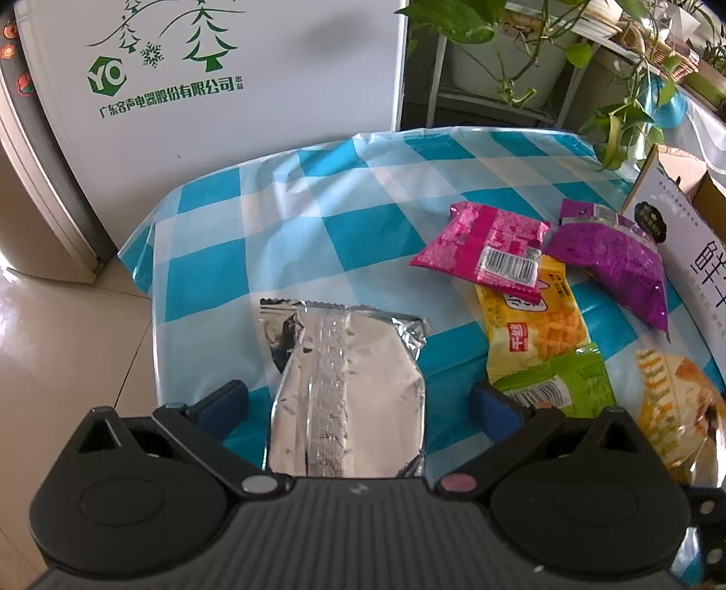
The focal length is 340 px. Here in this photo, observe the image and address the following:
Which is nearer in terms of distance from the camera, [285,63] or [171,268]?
[171,268]

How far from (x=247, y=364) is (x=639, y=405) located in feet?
0.73

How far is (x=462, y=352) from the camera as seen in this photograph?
0.530ft

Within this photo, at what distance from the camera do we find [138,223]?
0.47m

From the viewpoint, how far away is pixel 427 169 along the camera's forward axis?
0.27m

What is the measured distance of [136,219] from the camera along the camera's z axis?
460mm

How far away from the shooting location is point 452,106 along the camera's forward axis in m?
0.52

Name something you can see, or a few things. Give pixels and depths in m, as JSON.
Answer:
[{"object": "white appliance", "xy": [218, 91], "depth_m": 0.277}, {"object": "blue checked tablecloth", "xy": [318, 227], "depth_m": 0.218}, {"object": "silver foil snack bag", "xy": [350, 390], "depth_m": 0.117}]

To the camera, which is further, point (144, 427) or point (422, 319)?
point (422, 319)

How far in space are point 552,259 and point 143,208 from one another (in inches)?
21.18

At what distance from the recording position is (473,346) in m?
0.16

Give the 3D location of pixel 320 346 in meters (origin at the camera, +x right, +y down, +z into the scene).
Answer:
(-0.015, 0.016, 0.128)

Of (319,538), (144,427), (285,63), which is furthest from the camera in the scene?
(285,63)

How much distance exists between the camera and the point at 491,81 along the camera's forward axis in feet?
1.54

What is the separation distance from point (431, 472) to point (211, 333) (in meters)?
0.13

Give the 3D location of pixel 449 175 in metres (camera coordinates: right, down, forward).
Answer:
(0.077, -0.110, 0.266)

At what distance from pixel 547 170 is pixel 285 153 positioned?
0.861ft

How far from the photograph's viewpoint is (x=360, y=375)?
0.12 metres
